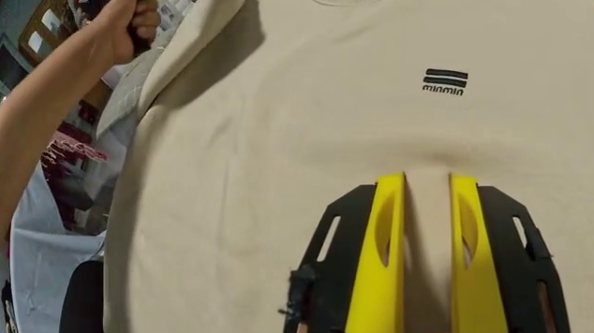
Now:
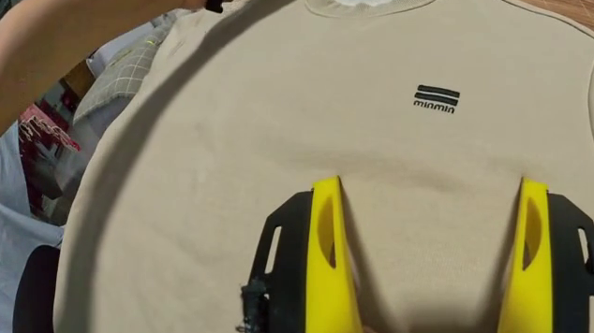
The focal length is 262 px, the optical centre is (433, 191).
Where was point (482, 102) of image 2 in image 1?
[492, 81]
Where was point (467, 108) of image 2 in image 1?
[476, 88]
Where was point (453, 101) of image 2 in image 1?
[462, 83]
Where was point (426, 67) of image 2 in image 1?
[434, 50]
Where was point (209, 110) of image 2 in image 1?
[229, 112]
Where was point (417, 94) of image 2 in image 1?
[425, 79]
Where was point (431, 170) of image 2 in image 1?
[443, 155]
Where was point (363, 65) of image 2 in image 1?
[372, 53]
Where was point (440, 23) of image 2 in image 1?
[445, 0]
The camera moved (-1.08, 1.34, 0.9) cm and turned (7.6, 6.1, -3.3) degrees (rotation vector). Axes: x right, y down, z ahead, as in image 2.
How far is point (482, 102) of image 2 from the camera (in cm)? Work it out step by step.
Match in image 1: (492, 81)
Lens distortion: too large to triangulate
Estimated depth ≈ 20.7 cm
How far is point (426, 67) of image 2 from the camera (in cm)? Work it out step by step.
Match in image 1: (434, 50)
Lens distortion: too large to triangulate
Estimated depth ≈ 22.6 cm
